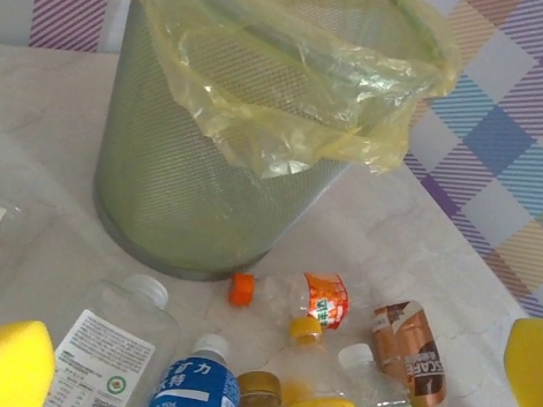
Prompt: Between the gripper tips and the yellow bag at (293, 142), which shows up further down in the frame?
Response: the gripper tips

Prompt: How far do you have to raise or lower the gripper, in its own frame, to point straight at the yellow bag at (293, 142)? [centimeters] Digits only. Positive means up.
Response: -3.8

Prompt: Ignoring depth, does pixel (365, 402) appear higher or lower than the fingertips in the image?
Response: lower

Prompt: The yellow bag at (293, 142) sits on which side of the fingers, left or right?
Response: right

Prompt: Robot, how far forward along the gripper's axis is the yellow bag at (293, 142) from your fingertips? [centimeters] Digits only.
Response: 20.4

